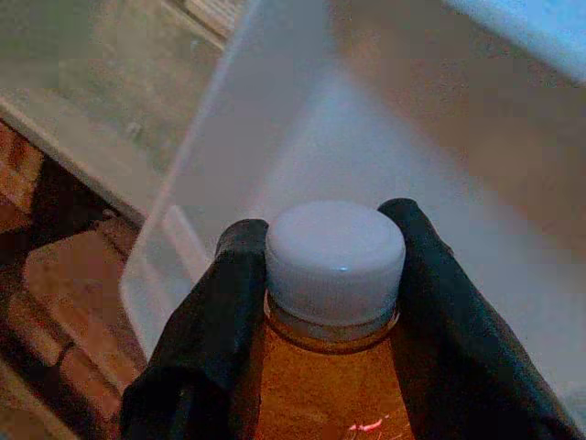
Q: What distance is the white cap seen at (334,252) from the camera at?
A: 68 millimetres
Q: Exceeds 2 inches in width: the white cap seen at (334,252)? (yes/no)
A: no
